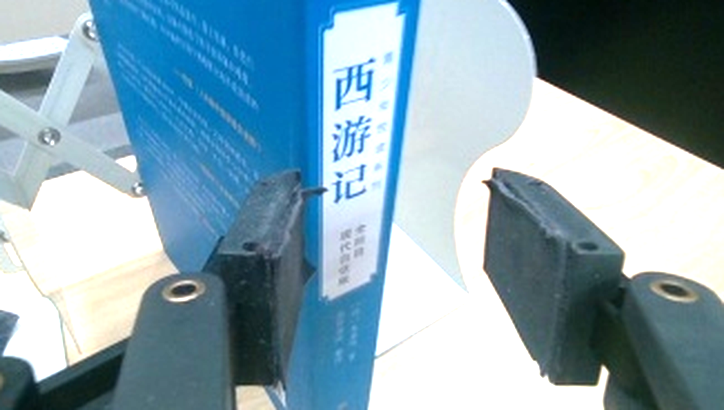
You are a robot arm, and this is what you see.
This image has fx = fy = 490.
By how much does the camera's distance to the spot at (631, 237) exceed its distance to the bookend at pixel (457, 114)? 3.8 inches
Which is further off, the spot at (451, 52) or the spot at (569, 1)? The spot at (569, 1)
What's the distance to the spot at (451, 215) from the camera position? 11.4 inches
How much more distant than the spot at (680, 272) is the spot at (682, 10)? 24.6 inches
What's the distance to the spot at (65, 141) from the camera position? 9.6 inches
